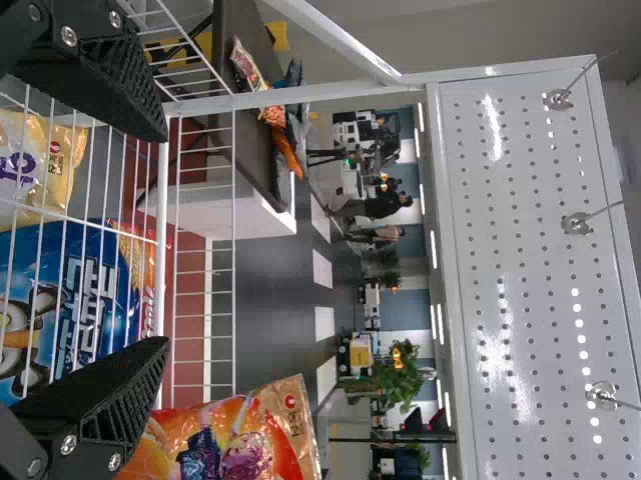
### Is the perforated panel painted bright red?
No, the perforated panel is white.

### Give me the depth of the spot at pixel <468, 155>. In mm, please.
It's 447 millimetres away.

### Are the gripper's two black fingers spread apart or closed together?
Spread apart

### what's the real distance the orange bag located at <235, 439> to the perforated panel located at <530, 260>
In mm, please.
Around 356 millimetres, point to point.

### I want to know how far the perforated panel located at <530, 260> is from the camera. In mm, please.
Somewhere near 417 millimetres.

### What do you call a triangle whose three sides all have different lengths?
A triangle with three sides of different lengths is called a scalene triangle.

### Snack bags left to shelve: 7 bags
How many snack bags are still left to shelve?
There are 7 bags left to shelve.

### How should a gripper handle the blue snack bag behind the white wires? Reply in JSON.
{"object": "blue snack bag", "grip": "gentle", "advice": "Close the fingers softly so the contents are not crushed, and lift it clear of the wires before moving it away."}

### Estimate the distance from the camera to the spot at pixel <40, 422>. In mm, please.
That's 98 millimetres.

